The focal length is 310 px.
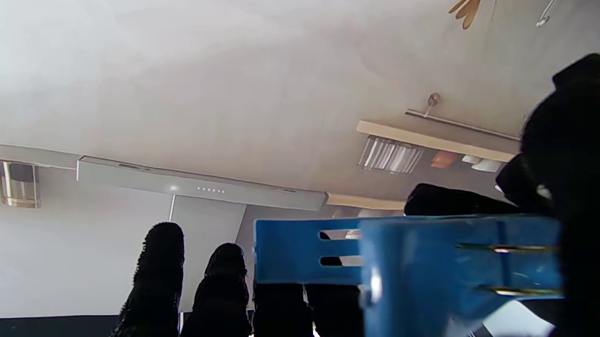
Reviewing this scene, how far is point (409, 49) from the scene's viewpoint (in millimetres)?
647

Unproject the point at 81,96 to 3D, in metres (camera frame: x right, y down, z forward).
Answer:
(-0.380, -0.125, 0.518)

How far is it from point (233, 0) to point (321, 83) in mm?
226

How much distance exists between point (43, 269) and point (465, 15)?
3.553 feet

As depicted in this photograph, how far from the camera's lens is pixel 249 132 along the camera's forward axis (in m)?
0.646

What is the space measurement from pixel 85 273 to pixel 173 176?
0.357 metres

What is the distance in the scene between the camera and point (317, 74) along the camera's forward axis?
619mm

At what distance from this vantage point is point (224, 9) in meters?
0.514

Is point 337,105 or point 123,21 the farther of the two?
point 337,105

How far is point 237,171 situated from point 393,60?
0.409 metres

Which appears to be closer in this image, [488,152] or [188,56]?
[188,56]

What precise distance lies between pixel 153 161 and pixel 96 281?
38.7 cm

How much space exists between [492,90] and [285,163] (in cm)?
53.3

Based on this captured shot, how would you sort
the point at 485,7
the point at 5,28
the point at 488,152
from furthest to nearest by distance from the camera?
the point at 488,152 > the point at 485,7 > the point at 5,28

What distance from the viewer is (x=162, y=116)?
57.7cm

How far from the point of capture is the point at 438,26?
63.8 cm

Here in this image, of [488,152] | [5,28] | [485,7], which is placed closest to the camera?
[5,28]

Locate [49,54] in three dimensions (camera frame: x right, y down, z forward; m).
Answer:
(-0.404, -0.184, 0.473)

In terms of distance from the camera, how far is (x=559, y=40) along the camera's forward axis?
29.30 inches

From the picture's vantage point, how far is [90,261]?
714 mm

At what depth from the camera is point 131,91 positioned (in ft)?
1.765

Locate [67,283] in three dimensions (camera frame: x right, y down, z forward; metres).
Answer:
(-0.569, 0.282, 0.738)

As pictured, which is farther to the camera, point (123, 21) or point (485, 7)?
point (485, 7)
